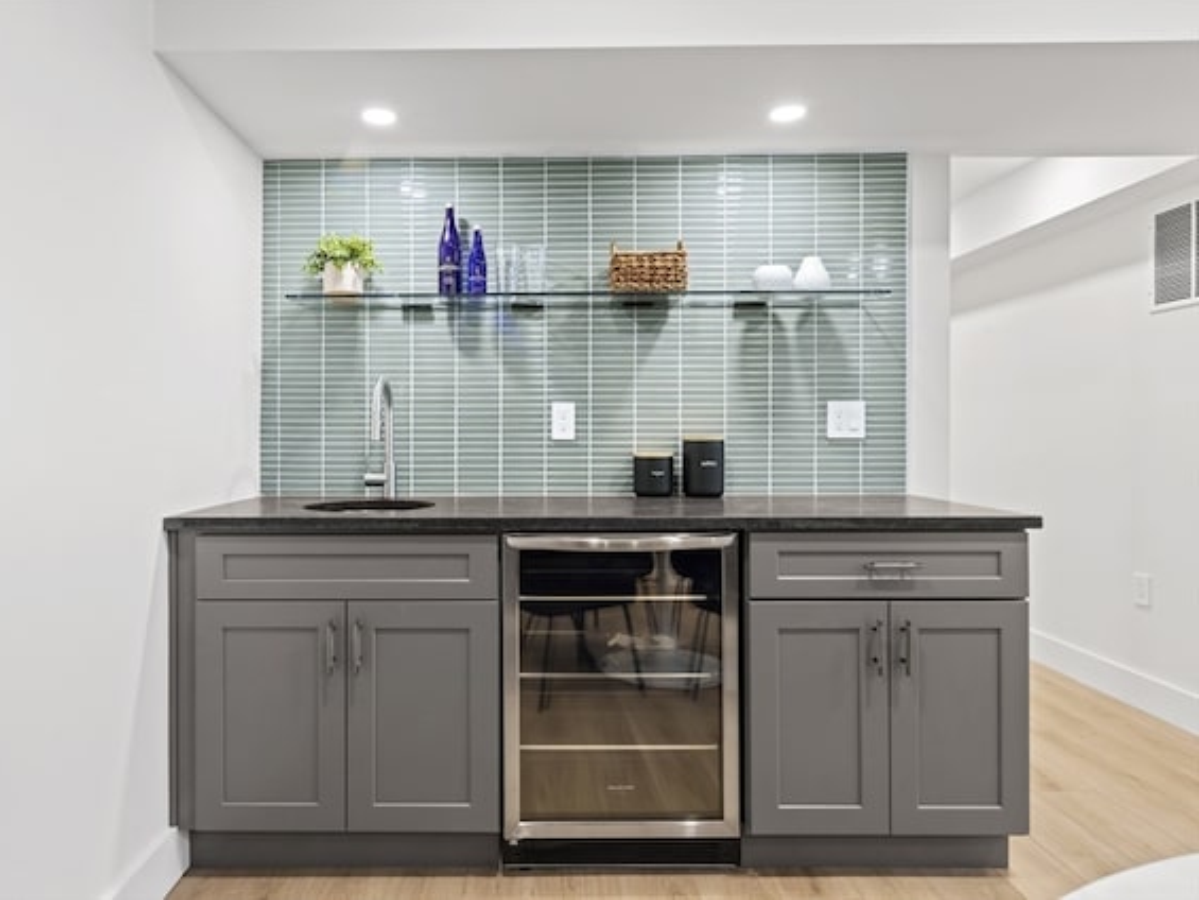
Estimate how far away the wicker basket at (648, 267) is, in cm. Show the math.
Opposite edges: (607, 272), (688, 267)
True size: about 26.1 cm
Size in the image = sqrt((688 - 607)^2 + (272 - 267)^2) = 81 px
Focal length: about 840 px
Distance from the camera = focal length * true size / size in the image = 840 * 26.1 / 81 = 270.7 cm
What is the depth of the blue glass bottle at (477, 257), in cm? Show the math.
Opposite edges: (476, 227), (476, 295)
True size: about 22.5 cm
Size in the image = 295 - 227 = 68 px
Distance from the camera = focal length * true size / size in the image = 840 * 22.5 / 68 = 277.9 cm
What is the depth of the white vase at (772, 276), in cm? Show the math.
Opposite edges: (751, 276), (793, 276)
True size: about 13.7 cm
Size in the image = 793 - 751 = 42 px
Distance from the camera = focal length * true size / size in the image = 840 * 13.7 / 42 = 274.0 cm
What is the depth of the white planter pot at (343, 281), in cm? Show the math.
Opposite edges: (320, 278), (365, 278)
True size: about 14.4 cm
Size in the image = 365 - 320 = 45 px
Distance from the camera = focal length * true size / size in the image = 840 * 14.4 / 45 = 268.8 cm
